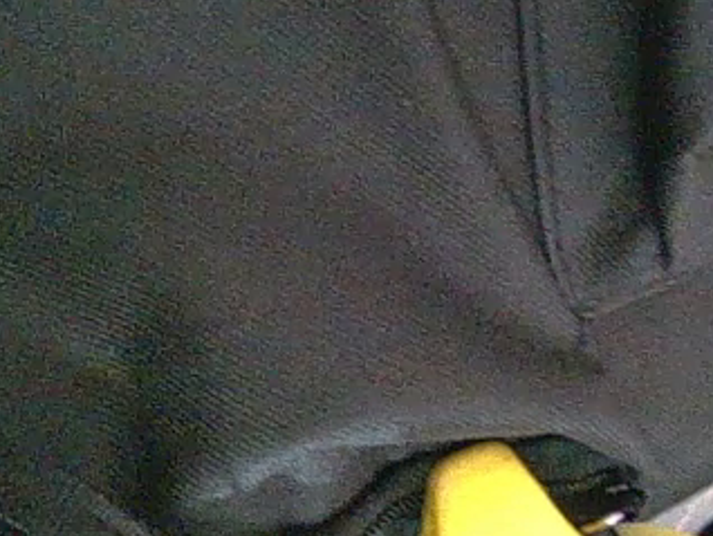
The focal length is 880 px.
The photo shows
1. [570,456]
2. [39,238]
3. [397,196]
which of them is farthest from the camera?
[570,456]

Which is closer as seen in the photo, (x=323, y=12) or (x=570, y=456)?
(x=323, y=12)

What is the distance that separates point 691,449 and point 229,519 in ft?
0.357

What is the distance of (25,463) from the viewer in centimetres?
12.6

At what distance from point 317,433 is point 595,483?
0.213 feet

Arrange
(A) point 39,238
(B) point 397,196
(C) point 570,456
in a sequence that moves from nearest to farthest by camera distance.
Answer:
1. (A) point 39,238
2. (B) point 397,196
3. (C) point 570,456

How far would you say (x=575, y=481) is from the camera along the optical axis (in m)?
0.171

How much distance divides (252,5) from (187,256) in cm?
3.9

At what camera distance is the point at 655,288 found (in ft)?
0.589

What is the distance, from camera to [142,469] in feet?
0.440

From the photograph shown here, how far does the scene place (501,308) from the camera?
16.1 cm

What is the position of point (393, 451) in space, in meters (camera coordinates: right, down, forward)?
(0.007, 0.032, 0.155)

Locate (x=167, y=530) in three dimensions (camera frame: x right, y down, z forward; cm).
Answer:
(-2.8, 4.0, 13.6)

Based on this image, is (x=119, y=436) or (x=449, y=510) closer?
(x=119, y=436)

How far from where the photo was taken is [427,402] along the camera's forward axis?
14.9cm

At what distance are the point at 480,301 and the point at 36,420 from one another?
7.6 cm

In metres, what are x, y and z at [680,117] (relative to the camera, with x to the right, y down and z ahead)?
(0.061, -0.028, 0.161)

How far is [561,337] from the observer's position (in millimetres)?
169

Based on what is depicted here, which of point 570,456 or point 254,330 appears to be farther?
point 570,456

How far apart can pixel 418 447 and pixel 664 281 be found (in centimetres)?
6.4

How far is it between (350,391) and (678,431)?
0.086 meters

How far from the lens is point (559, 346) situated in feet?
0.552

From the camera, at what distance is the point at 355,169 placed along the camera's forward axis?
0.478 feet
